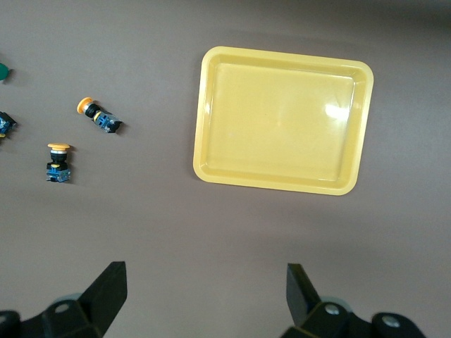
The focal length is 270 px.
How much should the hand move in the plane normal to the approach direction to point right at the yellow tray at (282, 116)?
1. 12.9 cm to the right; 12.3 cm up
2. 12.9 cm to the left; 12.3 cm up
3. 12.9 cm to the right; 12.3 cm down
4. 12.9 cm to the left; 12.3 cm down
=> 1
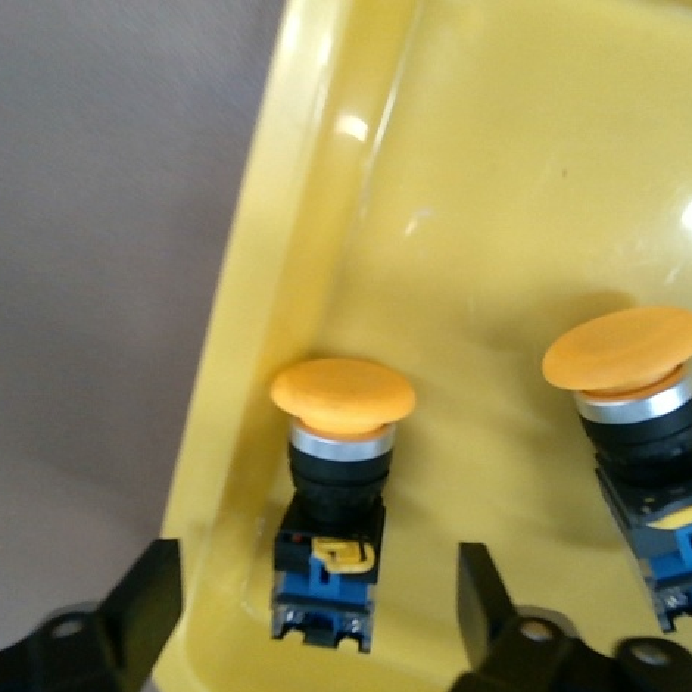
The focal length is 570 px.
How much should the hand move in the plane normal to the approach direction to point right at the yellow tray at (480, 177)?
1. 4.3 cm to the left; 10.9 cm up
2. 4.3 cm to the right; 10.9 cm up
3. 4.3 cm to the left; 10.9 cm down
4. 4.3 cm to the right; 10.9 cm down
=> 2
